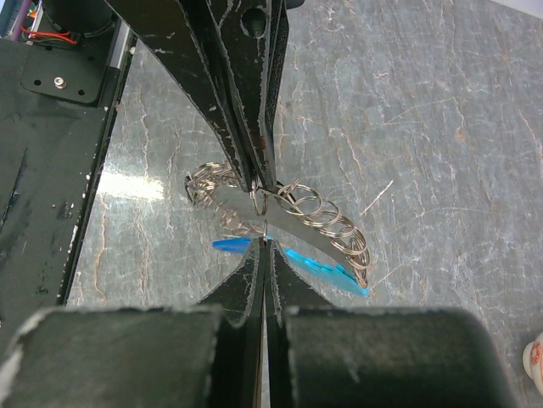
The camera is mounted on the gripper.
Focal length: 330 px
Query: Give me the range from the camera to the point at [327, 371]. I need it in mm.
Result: It's about 31 millimetres away.
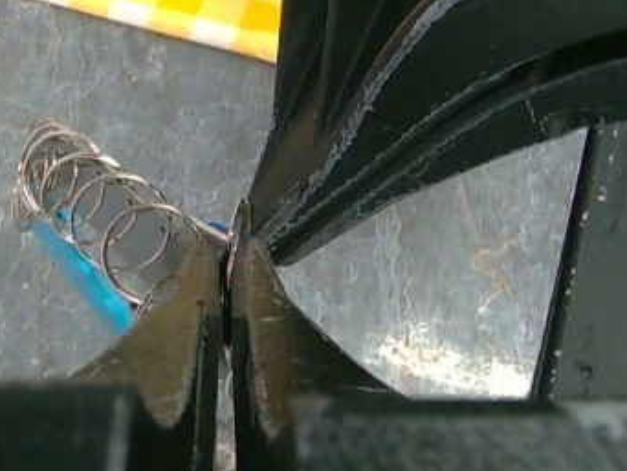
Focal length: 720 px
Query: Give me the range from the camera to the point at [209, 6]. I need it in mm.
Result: It's about 415 millimetres away.
